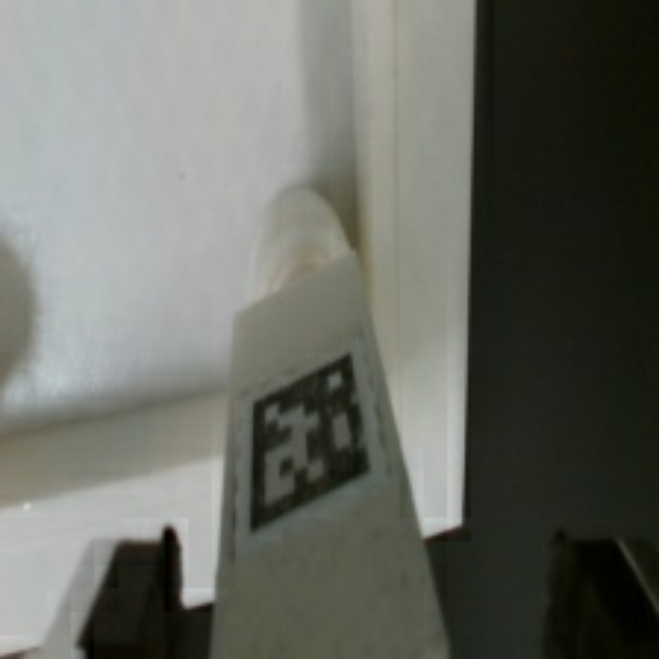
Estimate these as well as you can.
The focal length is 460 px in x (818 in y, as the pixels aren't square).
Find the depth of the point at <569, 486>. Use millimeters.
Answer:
About 184 millimeters.
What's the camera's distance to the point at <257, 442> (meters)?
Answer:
About 0.083 meters.
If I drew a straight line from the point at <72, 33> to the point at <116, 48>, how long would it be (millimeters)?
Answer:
About 11 millimeters.
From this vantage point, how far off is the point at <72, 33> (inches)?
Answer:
About 5.0 inches.
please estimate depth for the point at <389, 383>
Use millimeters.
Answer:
About 132 millimeters.
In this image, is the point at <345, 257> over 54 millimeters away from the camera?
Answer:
Yes.
